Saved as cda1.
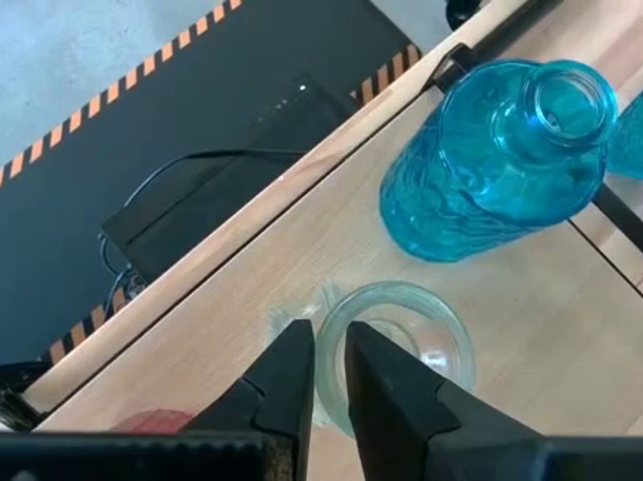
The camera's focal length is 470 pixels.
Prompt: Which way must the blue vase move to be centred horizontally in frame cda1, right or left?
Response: left

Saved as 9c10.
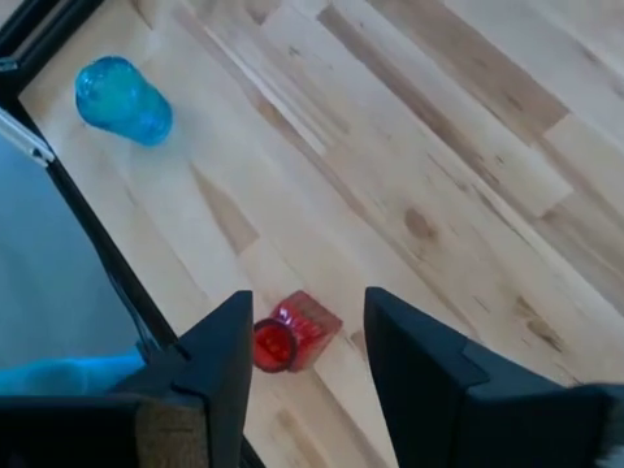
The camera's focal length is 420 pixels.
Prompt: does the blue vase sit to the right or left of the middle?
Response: left

